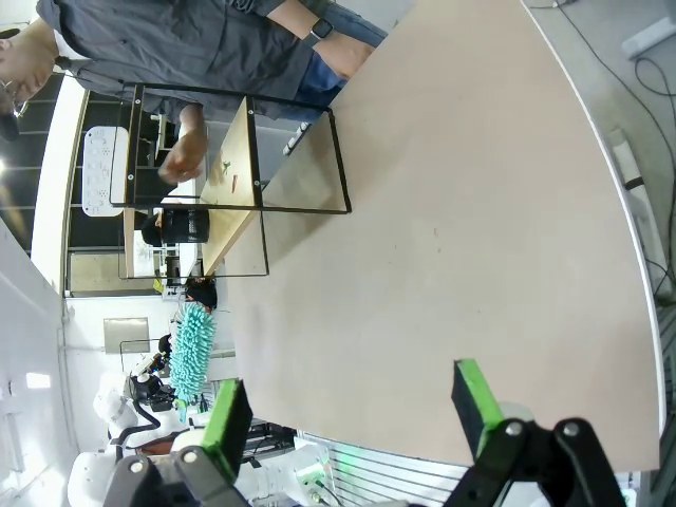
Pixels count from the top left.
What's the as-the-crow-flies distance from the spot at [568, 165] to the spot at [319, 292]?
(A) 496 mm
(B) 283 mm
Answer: (A) 496 mm
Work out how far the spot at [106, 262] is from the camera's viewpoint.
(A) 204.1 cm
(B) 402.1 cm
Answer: (B) 402.1 cm
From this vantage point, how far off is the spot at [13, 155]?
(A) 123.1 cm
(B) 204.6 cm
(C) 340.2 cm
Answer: (C) 340.2 cm
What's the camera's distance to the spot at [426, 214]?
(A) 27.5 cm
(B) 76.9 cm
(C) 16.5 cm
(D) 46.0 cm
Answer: (D) 46.0 cm
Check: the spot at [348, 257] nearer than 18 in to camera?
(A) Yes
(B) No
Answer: (B) No
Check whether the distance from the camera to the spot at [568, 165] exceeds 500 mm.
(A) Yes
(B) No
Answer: (B) No
